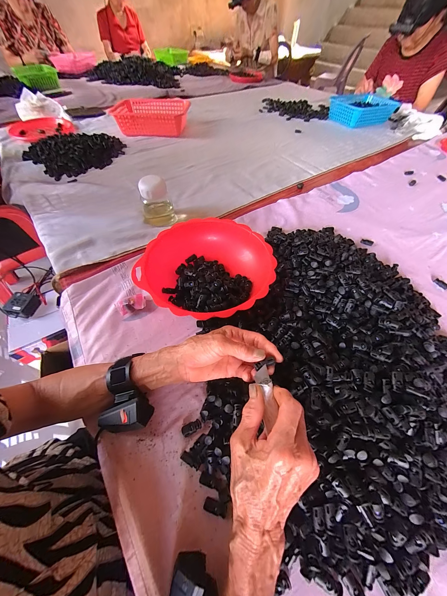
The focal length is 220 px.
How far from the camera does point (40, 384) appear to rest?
0.303 m

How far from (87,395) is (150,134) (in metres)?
0.986

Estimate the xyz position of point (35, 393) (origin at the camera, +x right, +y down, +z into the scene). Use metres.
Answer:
(-0.261, 0.133, 0.294)

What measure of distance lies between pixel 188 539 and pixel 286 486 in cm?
15.2

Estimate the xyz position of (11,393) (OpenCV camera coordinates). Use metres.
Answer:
(-0.286, 0.129, 0.285)

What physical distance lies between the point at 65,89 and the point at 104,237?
1.344 m

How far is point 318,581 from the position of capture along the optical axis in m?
0.223

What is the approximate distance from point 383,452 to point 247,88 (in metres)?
1.909

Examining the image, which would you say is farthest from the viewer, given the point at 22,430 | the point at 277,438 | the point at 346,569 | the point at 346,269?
the point at 346,269

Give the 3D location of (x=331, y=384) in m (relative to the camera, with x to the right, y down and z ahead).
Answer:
(0.146, 0.118, 0.294)

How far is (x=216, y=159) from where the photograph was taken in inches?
30.97

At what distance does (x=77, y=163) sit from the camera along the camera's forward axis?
27.77 inches

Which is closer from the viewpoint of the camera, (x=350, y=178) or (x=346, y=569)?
(x=346, y=569)

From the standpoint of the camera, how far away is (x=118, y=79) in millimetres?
1293

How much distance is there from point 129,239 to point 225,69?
213.2 cm

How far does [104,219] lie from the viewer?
567mm

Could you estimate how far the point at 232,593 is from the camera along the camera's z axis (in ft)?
0.588

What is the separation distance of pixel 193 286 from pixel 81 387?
23.2cm

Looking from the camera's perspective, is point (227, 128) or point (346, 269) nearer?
point (346, 269)

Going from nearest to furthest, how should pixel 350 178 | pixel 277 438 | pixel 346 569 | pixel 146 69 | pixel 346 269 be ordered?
pixel 277 438 < pixel 346 569 < pixel 346 269 < pixel 350 178 < pixel 146 69

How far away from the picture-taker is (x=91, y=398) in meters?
0.295

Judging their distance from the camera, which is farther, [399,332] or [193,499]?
[399,332]

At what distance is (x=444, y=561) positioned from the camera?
23.7 cm
